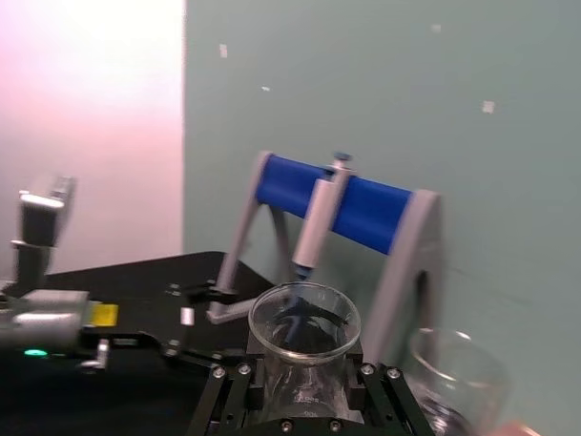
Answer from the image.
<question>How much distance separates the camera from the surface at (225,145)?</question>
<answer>33.9 in.</answer>
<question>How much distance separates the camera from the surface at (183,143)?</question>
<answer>41.4 in.</answer>
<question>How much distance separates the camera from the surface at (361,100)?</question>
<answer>20.8 in.</answer>
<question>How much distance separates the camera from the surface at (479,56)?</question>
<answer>15.5 in.</answer>
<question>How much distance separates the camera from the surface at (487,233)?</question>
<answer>15.9 in.</answer>
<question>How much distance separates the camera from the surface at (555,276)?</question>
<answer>14.0 in.</answer>
